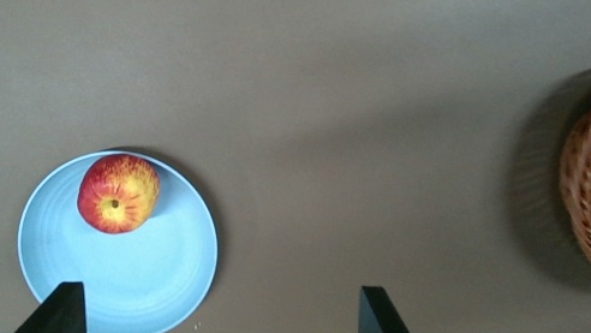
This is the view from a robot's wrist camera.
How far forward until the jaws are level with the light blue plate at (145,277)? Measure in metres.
0.314 metres.
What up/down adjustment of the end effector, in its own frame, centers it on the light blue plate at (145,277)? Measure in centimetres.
11.2 centimetres down.
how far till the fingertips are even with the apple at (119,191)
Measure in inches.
9.5 inches.
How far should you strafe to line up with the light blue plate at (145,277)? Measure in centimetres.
10.2 centimetres to the left.
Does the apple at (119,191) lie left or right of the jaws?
Left.
